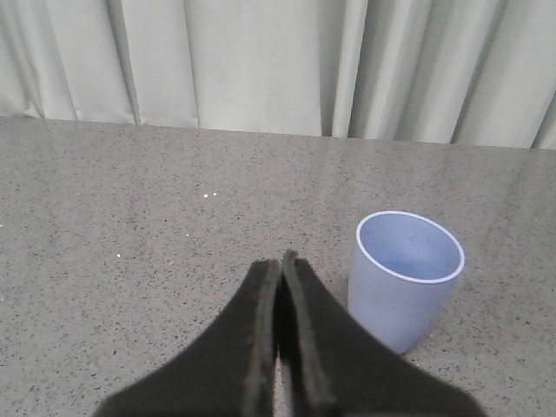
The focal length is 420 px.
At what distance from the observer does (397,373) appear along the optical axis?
67 millimetres

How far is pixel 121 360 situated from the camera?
0.336 meters

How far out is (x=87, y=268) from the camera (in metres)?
0.411

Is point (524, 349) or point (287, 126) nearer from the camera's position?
point (524, 349)

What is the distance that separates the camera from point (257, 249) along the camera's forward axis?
45.2 centimetres

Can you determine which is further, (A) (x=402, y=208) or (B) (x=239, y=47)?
(B) (x=239, y=47)

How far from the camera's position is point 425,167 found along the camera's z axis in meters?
0.629

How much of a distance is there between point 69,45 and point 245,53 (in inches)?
9.36

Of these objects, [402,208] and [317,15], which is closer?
[402,208]

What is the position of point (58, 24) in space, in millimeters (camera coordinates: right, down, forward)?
(-291, -217, 567)

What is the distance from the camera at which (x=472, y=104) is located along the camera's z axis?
712mm

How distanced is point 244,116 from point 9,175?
324 mm

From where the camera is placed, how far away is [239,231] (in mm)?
472

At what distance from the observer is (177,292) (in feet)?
1.296

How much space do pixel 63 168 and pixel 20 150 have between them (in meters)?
0.078

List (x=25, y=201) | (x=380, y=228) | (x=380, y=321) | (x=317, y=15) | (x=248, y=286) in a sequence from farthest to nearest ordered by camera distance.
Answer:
(x=317, y=15)
(x=25, y=201)
(x=380, y=228)
(x=380, y=321)
(x=248, y=286)

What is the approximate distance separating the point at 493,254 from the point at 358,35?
1.123 ft

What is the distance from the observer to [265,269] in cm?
11.1

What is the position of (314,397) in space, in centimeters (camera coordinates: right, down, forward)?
(0.5, 3.1, 6.4)

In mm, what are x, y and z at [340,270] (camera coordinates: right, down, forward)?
(63, 84, 437)

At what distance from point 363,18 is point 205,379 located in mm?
607

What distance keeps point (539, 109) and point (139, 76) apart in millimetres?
610

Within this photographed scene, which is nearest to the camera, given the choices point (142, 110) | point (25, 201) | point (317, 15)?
point (25, 201)
